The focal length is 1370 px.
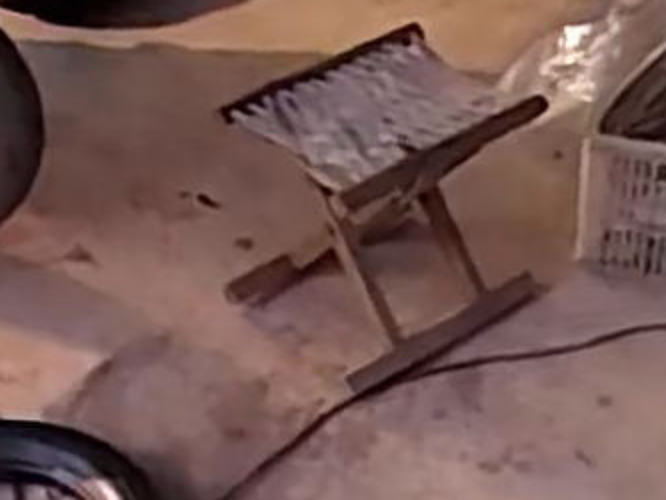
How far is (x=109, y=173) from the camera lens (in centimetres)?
216.6

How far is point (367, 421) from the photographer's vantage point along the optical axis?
5.564 feet

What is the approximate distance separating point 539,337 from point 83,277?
0.65 meters

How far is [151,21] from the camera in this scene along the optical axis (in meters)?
2.55

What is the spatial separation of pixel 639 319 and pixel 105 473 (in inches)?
29.08

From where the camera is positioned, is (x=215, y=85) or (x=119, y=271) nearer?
(x=119, y=271)

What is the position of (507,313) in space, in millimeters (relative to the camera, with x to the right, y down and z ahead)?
(234, 85, 1835)

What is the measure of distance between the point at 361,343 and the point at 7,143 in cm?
57.3

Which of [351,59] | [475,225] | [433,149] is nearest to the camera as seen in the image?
[433,149]

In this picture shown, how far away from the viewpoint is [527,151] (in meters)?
2.09

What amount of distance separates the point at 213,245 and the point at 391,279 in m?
0.27

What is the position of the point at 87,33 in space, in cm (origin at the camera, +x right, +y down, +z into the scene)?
(-44.2, -39.0, 248.6)

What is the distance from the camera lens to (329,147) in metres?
1.62

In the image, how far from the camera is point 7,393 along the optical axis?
1.77 meters

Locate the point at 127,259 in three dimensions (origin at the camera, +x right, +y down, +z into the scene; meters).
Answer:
(-0.295, 0.013, 1.972)

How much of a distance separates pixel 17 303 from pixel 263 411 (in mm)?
424

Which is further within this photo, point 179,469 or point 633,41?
point 633,41

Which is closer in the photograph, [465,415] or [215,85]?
[465,415]

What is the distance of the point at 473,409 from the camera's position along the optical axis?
170.3 centimetres

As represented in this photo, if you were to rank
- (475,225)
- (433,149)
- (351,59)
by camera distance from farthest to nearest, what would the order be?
(475,225) > (351,59) > (433,149)

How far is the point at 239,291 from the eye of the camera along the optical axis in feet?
6.17

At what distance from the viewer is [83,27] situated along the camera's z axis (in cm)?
252.5

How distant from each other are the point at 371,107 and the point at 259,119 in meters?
0.14
